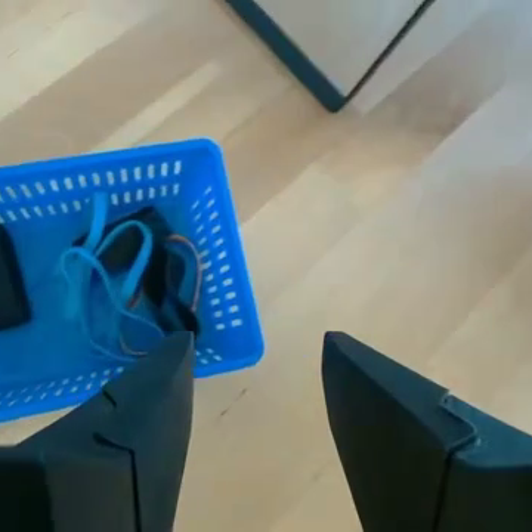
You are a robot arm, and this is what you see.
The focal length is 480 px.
forward gripper travel left to the blue tray at x=76, y=281 (centimetres) = 13.7
required lateral move for the blue tray at x=76, y=281 = left
